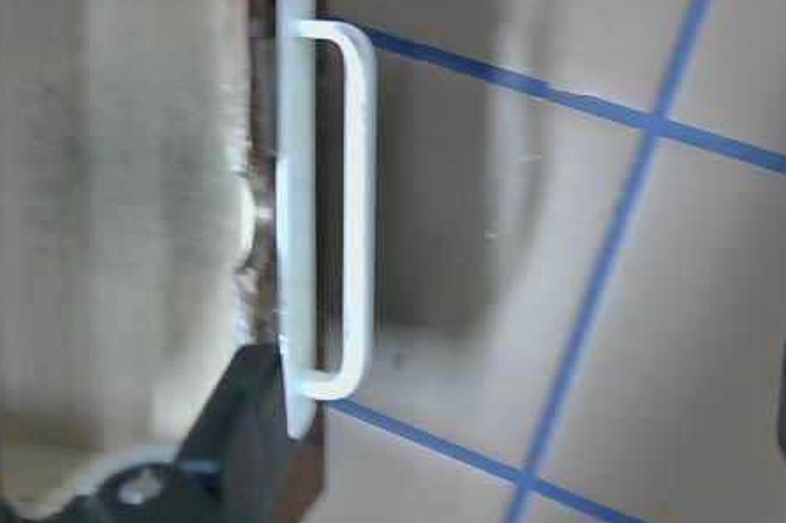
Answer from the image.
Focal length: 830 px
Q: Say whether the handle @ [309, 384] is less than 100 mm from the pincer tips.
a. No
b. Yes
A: a
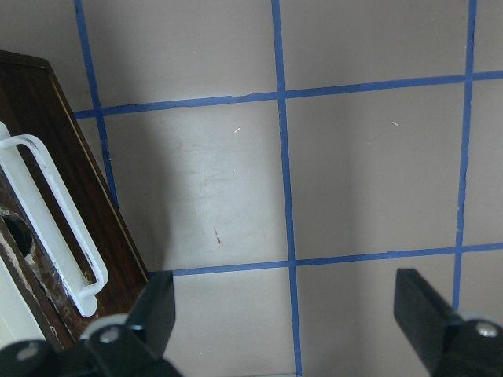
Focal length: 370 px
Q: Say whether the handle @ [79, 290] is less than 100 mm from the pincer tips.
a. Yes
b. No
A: b
